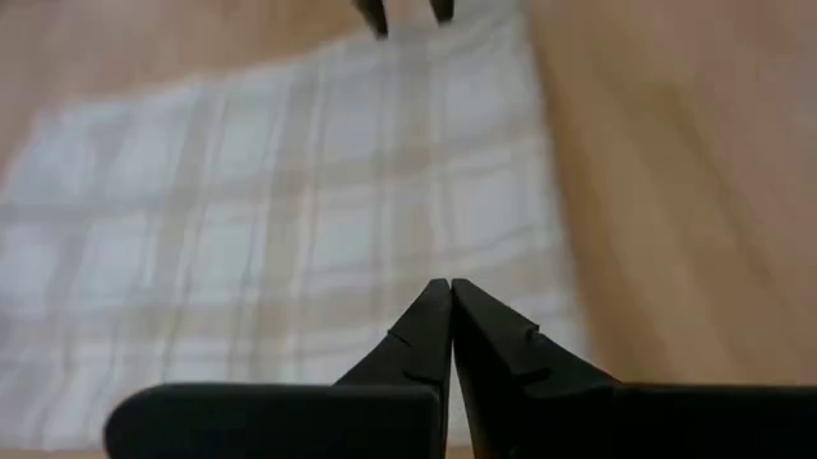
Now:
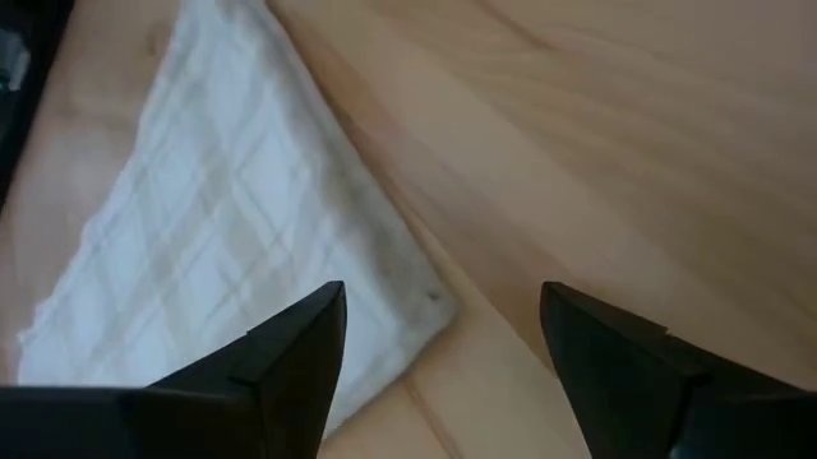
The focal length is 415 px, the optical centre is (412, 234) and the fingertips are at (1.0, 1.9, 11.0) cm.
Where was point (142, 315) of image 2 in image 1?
[233, 208]
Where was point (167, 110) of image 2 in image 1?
[376, 58]
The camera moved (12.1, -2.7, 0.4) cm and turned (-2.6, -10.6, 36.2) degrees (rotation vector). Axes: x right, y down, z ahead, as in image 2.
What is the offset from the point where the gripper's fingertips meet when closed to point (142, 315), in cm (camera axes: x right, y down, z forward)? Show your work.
In image 1: (233, 208)
Lens distortion: small
With the camera's turn undone = (233, 208) rotated by (2.6, 10.6, -36.2) degrees = (326, 274)
Disparity in x = 326 - 142 = 184 px
Pixels from centre = 326 - 412 = -86 px
Depth = (focal length * move right - pixels from centre * move ahead) / disparity = (415 * 12.1 - (-86) * 0.4) / 184 = (5021.5 - (-34.4)) / 184 = 5055.9 / 184 = 27.5 cm
Right of the camera: about -18.1 cm
Down from the camera: about 5.5 cm
From the fingertips = (right, down, depth) - fingertips = (-18.1, 5.5, 27.5) - (1.0, 1.9, 11.0) = (-19.1, 3.6, 16.5) cm
Between the fingers? no
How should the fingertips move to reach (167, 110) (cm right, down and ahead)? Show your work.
In image 1: (376, 58)
Lens distortion: small
With the camera's turn undone = (376, 58) rotated by (2.6, 10.6, -36.2) degrees = (345, 73)
Disparity in x = 345 - 167 = 178 px
Pixels from centre = 345 - 412 = -67 px
Depth = (focal length * move right - pixels from centre * move ahead) / disparity = (415 * 12.1 - (-67) * 0.4) / 178 = (5021.5 - (-26.8)) / 178 = 5048.3 / 178 = 28.4 cm
Right of the camera: about -16.9 cm
Down from the camera: about -8.6 cm
From the fingertips = (right, down, depth) - fingertips = (-16.9, -8.6, 28.4) - (1.0, 1.9, 11.0) = (-17.9, -10.5, 17.4) cm
Between the fingers? no
